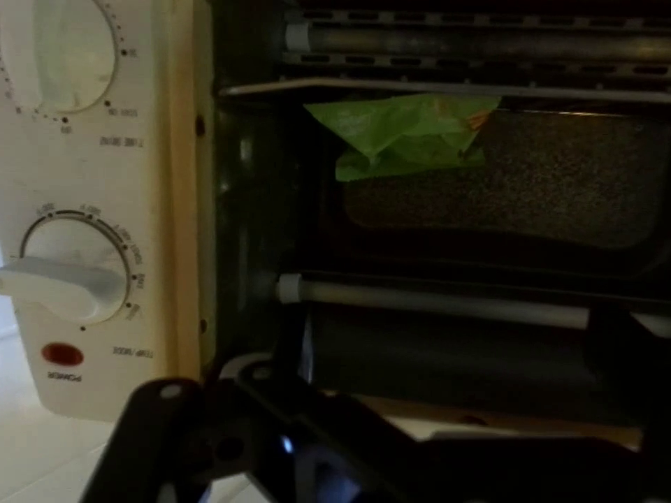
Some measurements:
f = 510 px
| dist the rack at [602, 93] to the panel at [79, 177] | 18.3 centimetres. |
| depth of the point at [247, 440] | 11.5 centimetres. |
| the green packet at [402, 136] observed depth | 24.1 centimetres. |
| depth to the heating rod at [435, 298] | 27.9 centimetres. |
| the point at [467, 291] to the green packet at [402, 136] dist | 9.6 centimetres. |
| the rack at [602, 93] depth estimate | 17.3 centimetres. |
| camera range to the panel at [79, 177] | 18.2 centimetres. |
| farther item, the point at [263, 195] vs the point at [119, 179] | The point at [263, 195]. |
